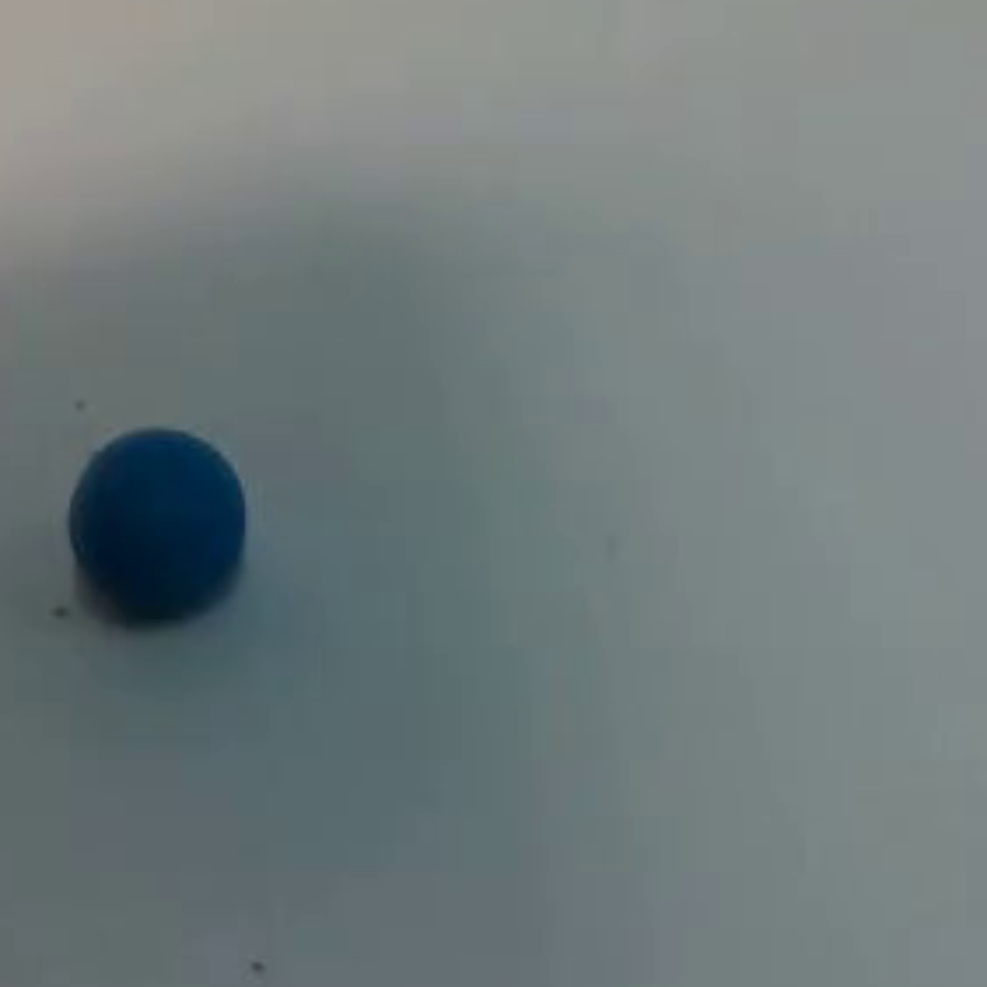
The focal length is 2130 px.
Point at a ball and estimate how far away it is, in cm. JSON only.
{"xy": [155, 526], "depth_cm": 47.1}
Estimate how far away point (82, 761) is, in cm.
46.1
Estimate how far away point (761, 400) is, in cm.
51.4
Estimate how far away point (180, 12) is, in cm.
66.1
